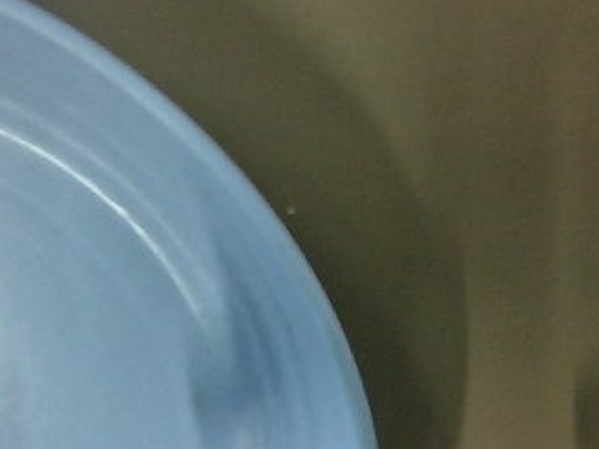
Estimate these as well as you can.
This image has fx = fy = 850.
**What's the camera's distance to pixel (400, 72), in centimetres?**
14.4 cm

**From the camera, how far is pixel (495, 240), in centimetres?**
15.3 cm

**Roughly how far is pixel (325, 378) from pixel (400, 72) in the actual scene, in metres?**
0.055 m

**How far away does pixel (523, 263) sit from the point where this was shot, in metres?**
0.154 m

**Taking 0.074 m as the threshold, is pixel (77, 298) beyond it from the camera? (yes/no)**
yes

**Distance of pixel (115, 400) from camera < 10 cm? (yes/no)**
no

